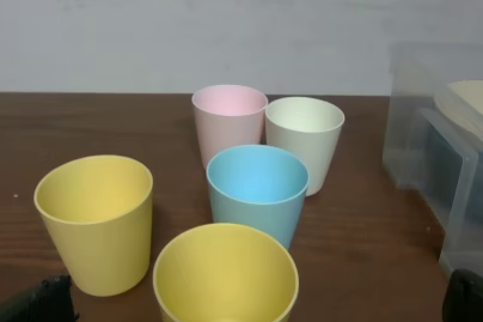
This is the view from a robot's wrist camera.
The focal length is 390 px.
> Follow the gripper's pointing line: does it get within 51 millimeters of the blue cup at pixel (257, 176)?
nope
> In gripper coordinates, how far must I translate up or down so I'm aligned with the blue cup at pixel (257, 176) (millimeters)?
For the arm to point straight at the blue cup at pixel (257, 176), its up/down shift in the gripper's frame is 85 millimeters down.
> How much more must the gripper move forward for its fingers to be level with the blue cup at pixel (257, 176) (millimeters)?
That'd be 211 millimeters.
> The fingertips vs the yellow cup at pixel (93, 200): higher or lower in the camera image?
In the camera image, the fingertips appear lower than the yellow cup at pixel (93, 200).
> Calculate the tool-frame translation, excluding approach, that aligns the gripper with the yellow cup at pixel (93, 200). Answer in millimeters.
Move the gripper 120 millimeters to the left and 88 millimeters down.
